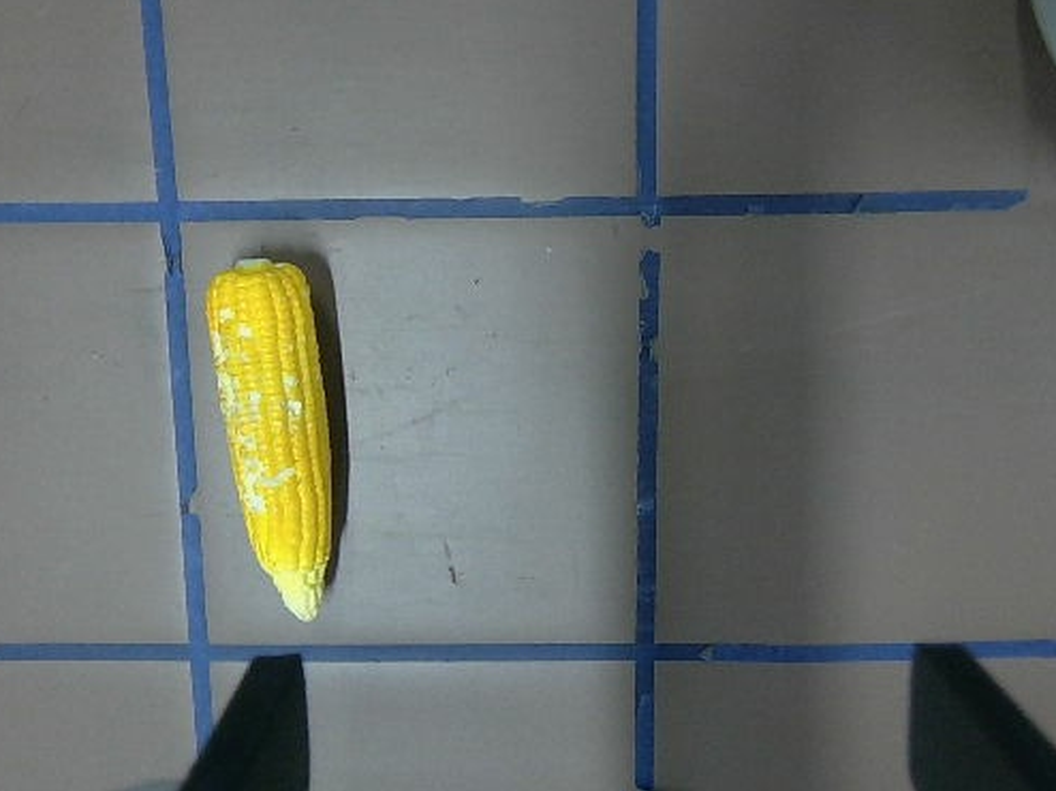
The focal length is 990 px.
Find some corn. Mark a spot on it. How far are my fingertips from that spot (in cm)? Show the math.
Where the fingertips would meet: at (599, 673), depth ≈ 16.0 cm
Corn: at (264, 336), depth ≈ 45.7 cm
Forward = object depth - fingertip depth = 45.7 - 16.0 = 29.7 cm
Right of the fingertips ≈ -13.2 cm
Down from the fingertips ≈ -4.9 cm
Total distance = √(forward² + right² + down²) = √(29.7² + (-13.2)² + (-4.9)²) = 32.9 cm
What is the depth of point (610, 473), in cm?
51.3
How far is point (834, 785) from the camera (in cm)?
54.2
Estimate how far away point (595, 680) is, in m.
0.53
